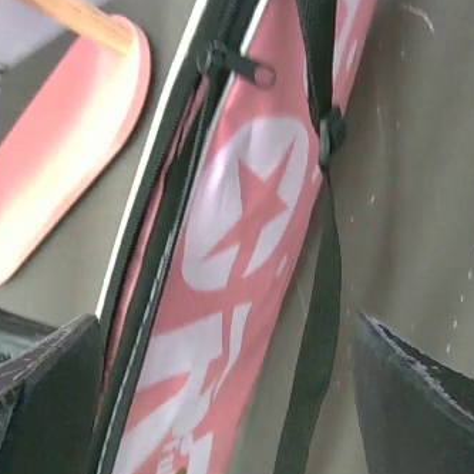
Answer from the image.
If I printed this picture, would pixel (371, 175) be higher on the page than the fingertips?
yes

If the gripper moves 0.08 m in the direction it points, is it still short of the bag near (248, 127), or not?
yes

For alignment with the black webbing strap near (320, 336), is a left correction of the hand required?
no

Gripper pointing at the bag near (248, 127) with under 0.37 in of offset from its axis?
no

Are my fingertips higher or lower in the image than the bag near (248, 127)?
lower

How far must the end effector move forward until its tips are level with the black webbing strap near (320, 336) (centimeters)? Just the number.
12.1

